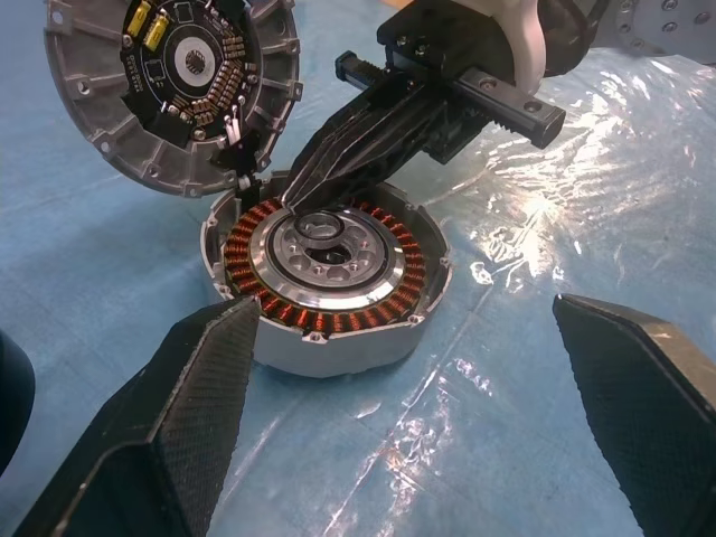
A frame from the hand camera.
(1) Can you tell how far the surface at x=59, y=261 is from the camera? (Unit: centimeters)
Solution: Approximately 17.1 cm.
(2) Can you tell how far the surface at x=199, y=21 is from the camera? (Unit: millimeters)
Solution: Roughly 148 mm.
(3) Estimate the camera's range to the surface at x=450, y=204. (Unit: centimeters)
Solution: The surface at x=450, y=204 sits about 25.4 cm away.
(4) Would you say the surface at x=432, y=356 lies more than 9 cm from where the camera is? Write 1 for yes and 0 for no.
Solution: 1
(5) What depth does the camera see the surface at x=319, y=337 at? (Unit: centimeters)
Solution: Roughly 13.6 cm from the viewpoint.
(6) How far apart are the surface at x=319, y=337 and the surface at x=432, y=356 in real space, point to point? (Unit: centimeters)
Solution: My estimate is 5.8 cm.
